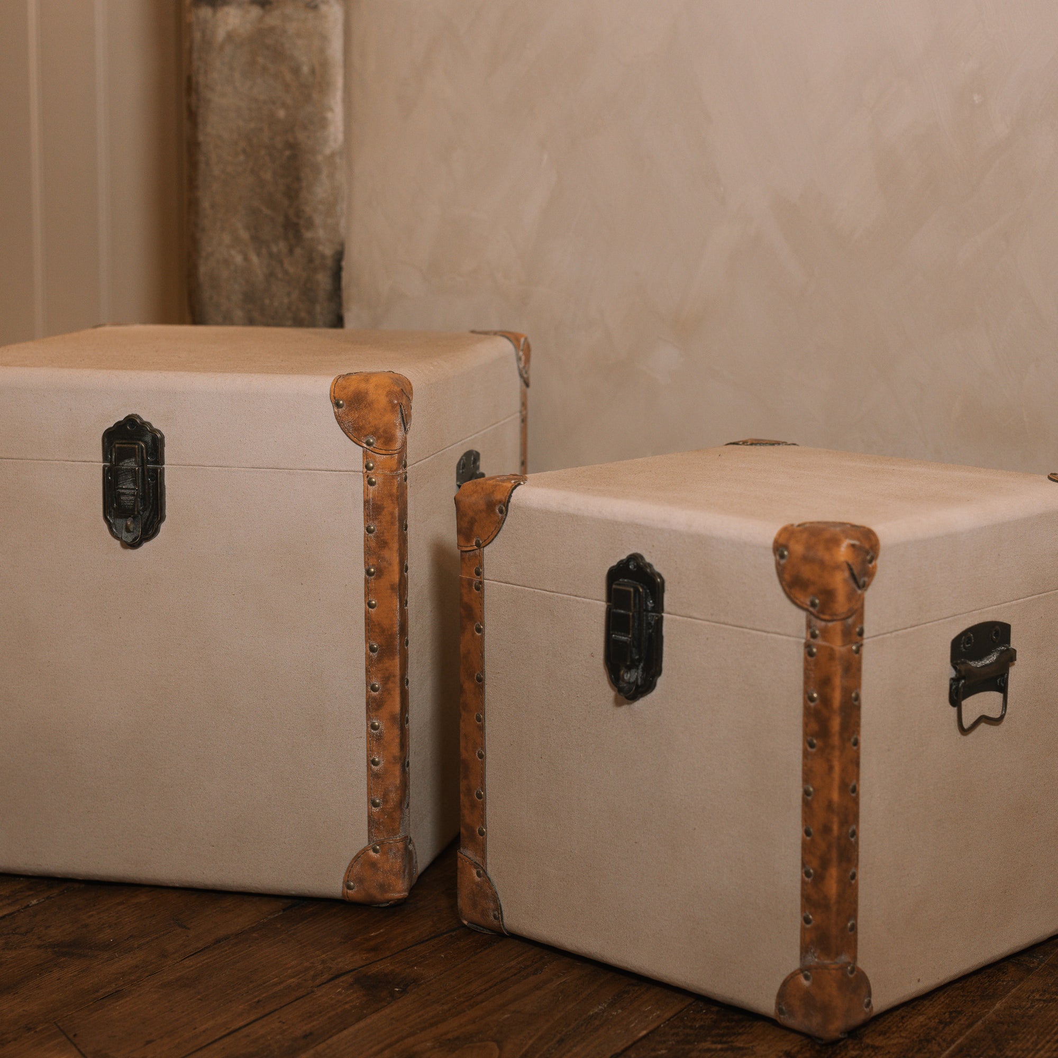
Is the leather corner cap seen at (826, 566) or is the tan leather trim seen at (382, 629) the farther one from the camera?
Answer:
The tan leather trim.
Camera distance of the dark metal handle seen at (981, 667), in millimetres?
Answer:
It's 1448 millimetres away.
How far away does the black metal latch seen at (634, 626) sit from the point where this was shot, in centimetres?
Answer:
145.9 centimetres from the camera.
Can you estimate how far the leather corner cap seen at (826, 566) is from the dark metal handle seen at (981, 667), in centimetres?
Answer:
Roughly 17.2 centimetres.
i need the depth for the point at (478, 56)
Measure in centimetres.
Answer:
Maybe 202.7 centimetres.
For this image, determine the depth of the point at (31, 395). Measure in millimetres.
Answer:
I'd say 1612 millimetres.
